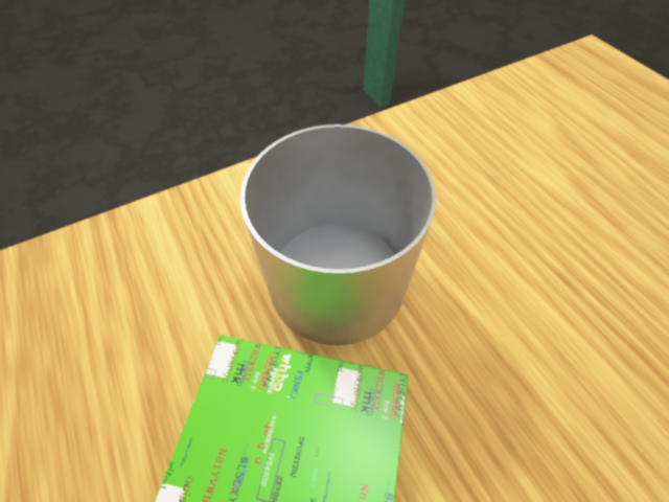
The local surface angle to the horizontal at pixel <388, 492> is 0°.
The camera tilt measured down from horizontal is 57°.
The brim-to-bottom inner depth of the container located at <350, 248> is 10.8 centimeters.
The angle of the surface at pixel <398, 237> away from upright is 0°.
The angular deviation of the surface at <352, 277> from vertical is 1°.
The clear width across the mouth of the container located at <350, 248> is 11.0 centimeters.
